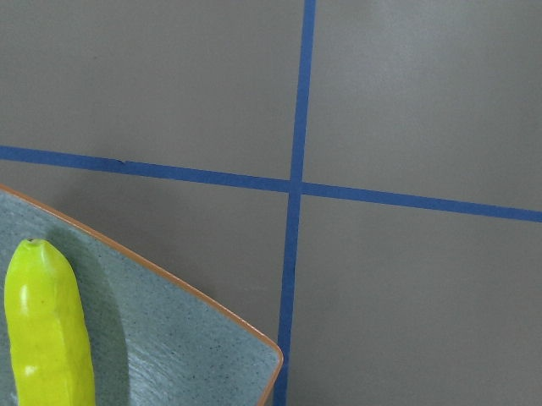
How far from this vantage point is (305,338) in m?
0.305

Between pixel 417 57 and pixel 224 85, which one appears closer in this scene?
pixel 224 85

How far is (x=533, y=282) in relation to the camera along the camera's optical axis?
1.142ft

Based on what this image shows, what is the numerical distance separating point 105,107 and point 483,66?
0.336 meters

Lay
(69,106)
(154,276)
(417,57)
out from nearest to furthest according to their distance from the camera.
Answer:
(154,276) < (69,106) < (417,57)

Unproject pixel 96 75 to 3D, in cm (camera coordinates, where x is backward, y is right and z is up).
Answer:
(-30.2, -13.4, 9.9)

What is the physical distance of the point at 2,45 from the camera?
29.2 cm

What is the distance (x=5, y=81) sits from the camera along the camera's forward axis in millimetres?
289

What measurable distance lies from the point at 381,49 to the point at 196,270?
24.8 centimetres

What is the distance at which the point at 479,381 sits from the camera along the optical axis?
1.072 feet

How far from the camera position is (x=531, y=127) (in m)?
0.368

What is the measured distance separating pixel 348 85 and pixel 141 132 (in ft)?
0.579

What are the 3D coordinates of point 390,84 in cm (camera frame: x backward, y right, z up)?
(-34.6, 10.6, 10.6)

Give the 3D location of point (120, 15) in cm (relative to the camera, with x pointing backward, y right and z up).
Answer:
(-31.1, -11.9, 15.0)

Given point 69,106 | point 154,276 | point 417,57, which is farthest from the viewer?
point 417,57

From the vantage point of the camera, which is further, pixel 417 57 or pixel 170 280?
pixel 417 57

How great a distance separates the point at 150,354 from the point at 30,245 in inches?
3.84

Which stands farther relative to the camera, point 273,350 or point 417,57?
point 417,57

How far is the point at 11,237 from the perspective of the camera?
0.226 metres

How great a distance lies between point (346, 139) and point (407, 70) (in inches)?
3.53

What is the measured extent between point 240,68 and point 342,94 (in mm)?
90

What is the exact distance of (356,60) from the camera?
1.126ft

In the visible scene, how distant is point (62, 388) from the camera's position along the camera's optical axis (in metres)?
0.206
